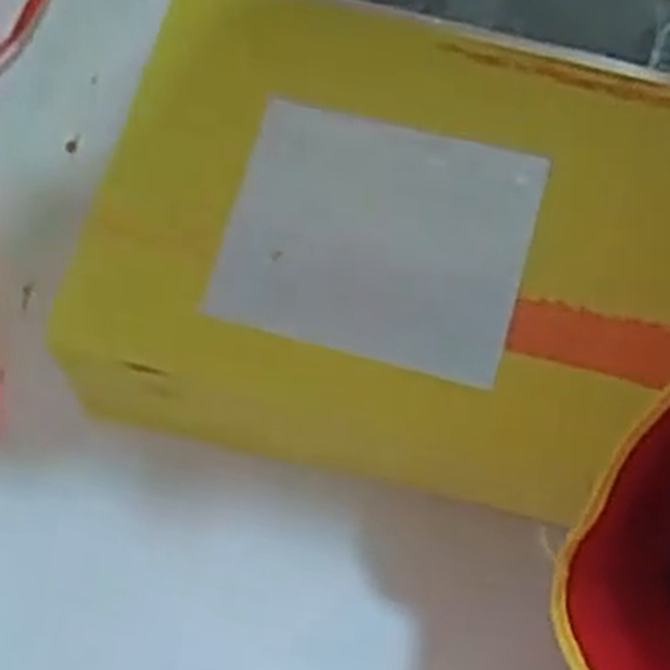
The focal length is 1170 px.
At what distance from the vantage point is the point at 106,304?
40.5cm

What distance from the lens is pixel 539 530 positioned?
1.488 ft

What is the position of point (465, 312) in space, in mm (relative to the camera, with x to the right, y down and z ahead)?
(46, -8, 410)

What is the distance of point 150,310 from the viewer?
1.332ft

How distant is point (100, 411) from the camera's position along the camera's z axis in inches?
18.43

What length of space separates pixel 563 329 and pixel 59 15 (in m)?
0.273

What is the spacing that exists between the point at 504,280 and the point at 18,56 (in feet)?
0.814

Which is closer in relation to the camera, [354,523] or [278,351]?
[278,351]

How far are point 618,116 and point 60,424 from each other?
24.7 centimetres

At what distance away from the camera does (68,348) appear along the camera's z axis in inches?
16.18

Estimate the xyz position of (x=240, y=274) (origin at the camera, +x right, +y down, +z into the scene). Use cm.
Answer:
(-3.3, -2.1, 41.0)

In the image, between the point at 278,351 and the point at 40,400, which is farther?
the point at 40,400

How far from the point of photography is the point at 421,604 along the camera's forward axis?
0.453m

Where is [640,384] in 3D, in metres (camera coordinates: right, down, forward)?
(0.103, 0.017, 0.396)

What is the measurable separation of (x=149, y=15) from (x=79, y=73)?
4.1cm

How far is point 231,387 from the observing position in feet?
1.362

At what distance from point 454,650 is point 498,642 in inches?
0.68

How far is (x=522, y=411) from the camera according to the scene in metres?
0.400

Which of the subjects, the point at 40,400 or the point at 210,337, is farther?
the point at 40,400

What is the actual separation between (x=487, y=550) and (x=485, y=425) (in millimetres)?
73

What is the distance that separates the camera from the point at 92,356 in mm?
410
